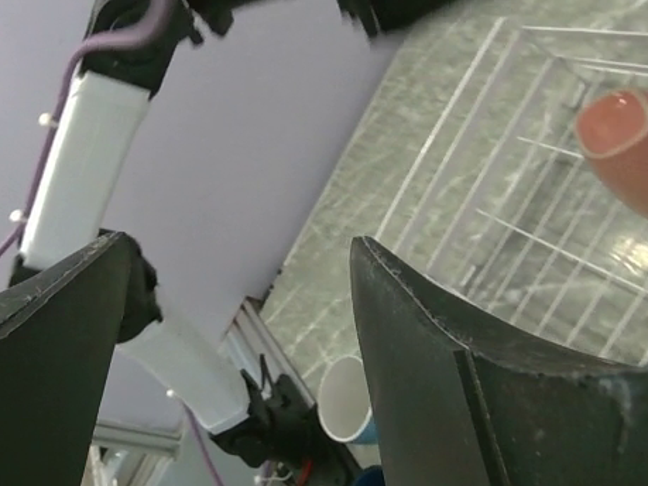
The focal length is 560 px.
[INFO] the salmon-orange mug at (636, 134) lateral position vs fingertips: 256 millimetres to the right
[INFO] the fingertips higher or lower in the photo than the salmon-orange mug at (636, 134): lower
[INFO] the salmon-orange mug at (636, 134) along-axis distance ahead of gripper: 176 millimetres
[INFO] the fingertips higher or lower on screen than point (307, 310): higher
